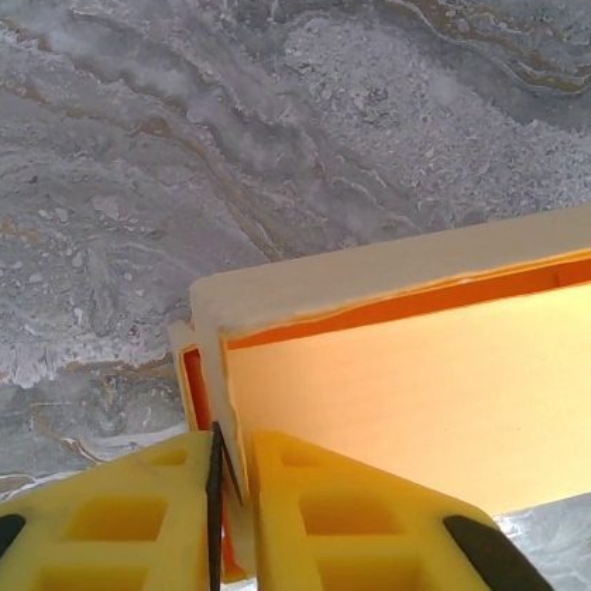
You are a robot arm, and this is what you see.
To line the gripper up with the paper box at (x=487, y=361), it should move 4.4cm right and 1.3cm up.
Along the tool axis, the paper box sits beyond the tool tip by 1.0cm.
